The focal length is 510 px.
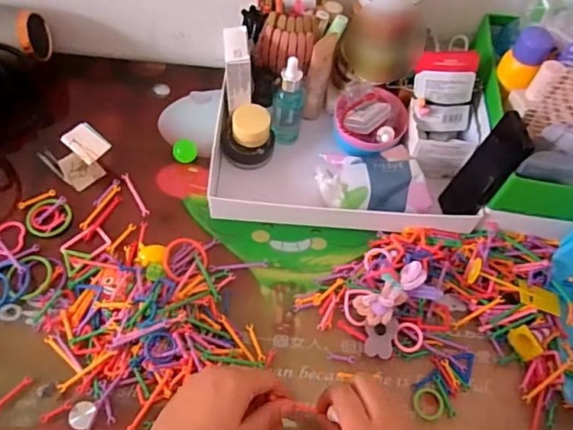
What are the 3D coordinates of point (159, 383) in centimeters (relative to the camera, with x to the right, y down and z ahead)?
(-11.9, 15.8, 47.9)

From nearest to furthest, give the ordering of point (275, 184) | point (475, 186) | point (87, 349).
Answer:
point (87, 349) → point (475, 186) → point (275, 184)

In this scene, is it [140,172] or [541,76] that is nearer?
[541,76]

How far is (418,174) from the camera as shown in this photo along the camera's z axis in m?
0.560

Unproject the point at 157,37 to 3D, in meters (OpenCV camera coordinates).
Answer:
(-0.167, -0.228, 0.658)

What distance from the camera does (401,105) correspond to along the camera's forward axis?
61.2 centimetres

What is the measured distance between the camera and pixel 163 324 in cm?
48.7

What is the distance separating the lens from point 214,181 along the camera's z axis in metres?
0.601

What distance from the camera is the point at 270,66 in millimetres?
580

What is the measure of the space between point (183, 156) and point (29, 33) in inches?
9.13

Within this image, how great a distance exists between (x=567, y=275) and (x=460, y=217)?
0.420 ft

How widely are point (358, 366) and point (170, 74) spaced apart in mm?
446

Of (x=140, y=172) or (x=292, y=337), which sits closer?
(x=292, y=337)

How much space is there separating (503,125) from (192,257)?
347 millimetres

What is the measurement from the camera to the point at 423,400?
0.499 m

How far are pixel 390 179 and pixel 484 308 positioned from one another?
0.168 m

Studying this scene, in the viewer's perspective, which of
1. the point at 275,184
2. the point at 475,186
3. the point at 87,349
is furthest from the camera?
the point at 275,184

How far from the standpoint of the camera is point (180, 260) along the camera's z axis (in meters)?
0.545

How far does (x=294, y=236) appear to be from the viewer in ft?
1.922

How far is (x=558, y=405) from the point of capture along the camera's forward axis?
0.497m

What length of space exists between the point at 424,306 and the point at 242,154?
268mm

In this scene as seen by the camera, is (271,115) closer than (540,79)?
No

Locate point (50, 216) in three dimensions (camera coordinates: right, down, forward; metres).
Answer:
(-0.260, 0.001, 0.560)
